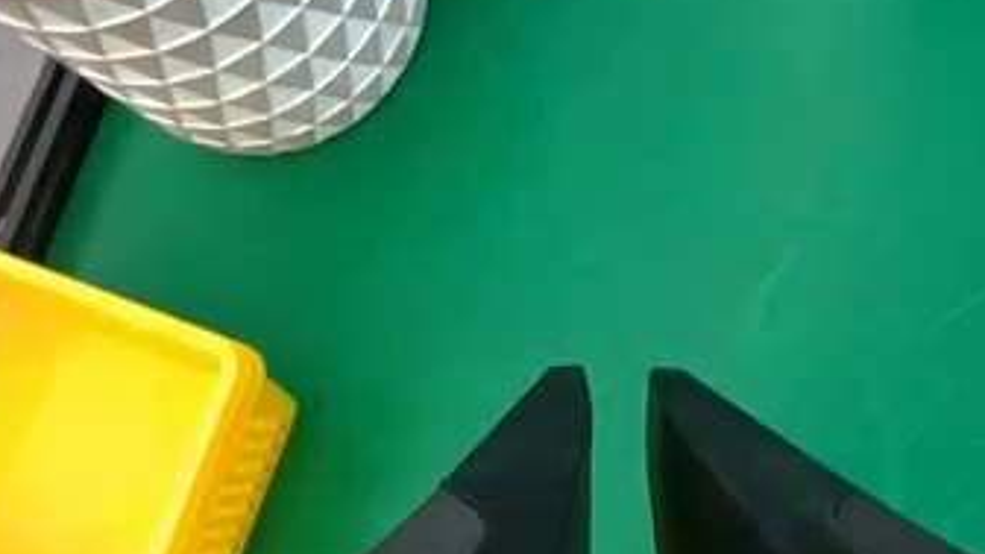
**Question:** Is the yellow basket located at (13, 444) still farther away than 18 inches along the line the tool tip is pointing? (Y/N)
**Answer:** N

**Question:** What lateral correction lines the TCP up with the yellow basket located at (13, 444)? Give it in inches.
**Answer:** 7.8 inches to the left

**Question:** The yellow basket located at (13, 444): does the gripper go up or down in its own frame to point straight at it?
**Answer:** down

